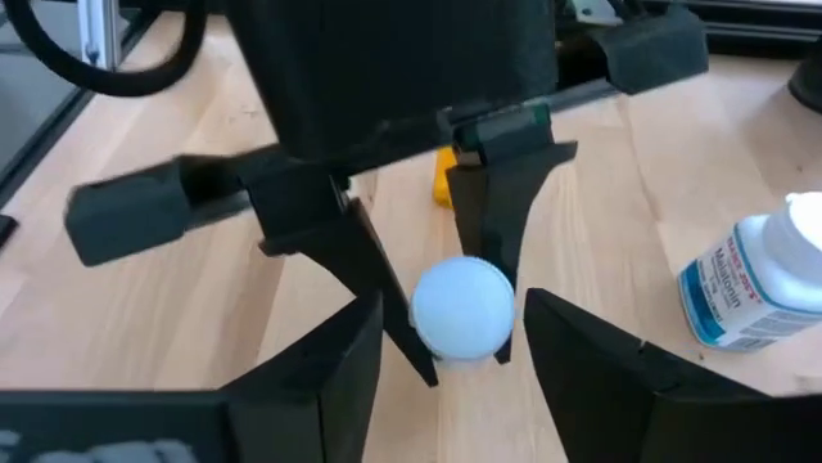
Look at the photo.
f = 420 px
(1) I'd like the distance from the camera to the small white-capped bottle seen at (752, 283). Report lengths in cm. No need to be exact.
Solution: 19 cm
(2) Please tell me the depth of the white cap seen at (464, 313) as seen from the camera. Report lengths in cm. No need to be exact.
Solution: 10 cm
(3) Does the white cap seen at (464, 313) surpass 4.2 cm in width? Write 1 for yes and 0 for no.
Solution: 0
